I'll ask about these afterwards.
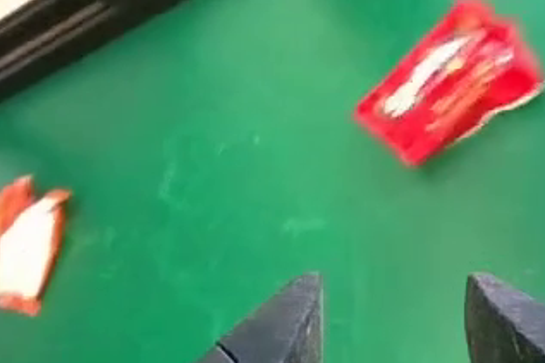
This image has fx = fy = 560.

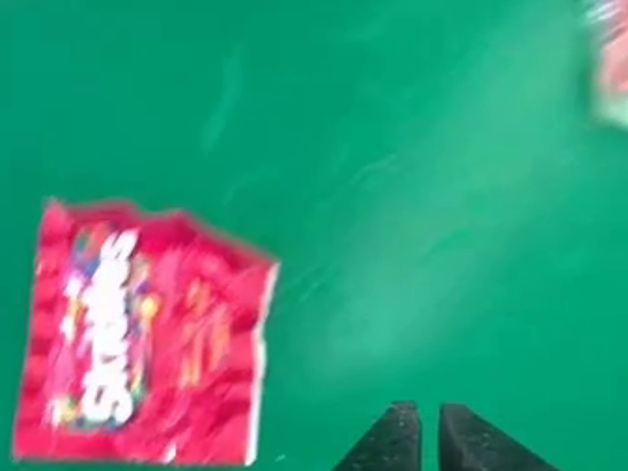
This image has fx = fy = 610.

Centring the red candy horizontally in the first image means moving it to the left.
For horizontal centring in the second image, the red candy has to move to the right.
